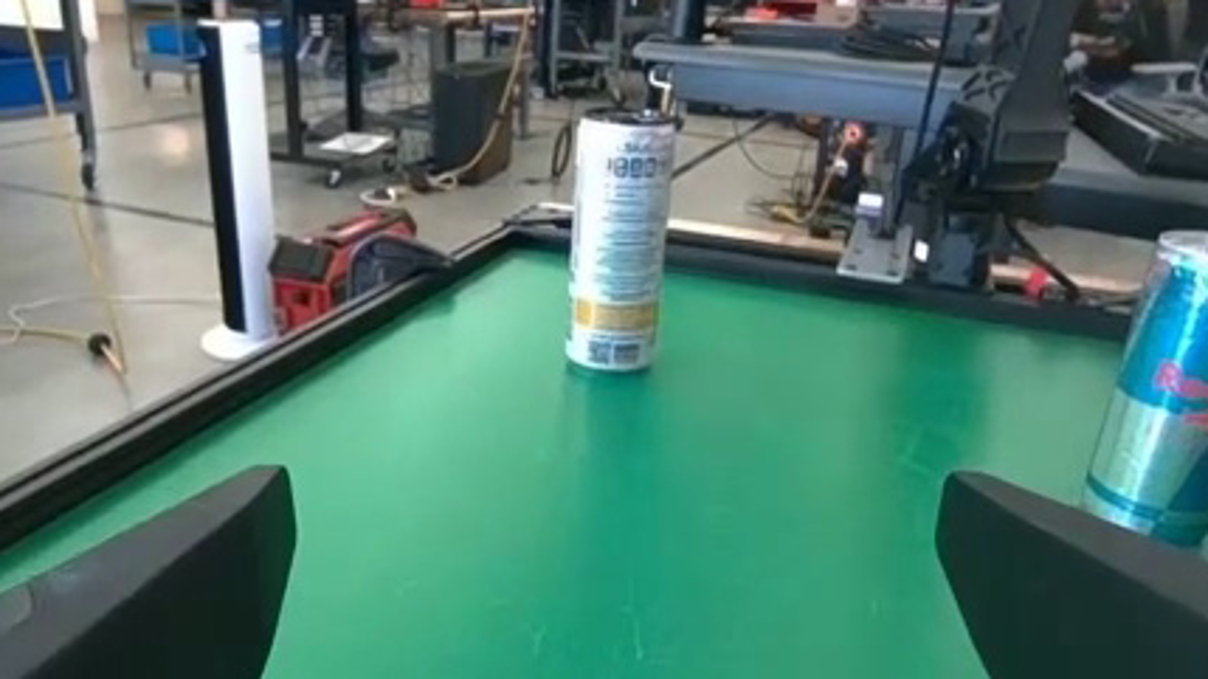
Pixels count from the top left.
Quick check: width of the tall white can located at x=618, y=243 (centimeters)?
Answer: 5.3 centimeters, roughly.
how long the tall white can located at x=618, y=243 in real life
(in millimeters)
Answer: It's about 155 millimeters long.
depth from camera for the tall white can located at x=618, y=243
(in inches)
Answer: Close to 21.1 inches.
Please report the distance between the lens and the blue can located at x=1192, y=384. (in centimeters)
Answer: Around 38.7 centimeters.
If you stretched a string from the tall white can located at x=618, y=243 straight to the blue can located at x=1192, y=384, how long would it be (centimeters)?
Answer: I get 28.7 centimeters.
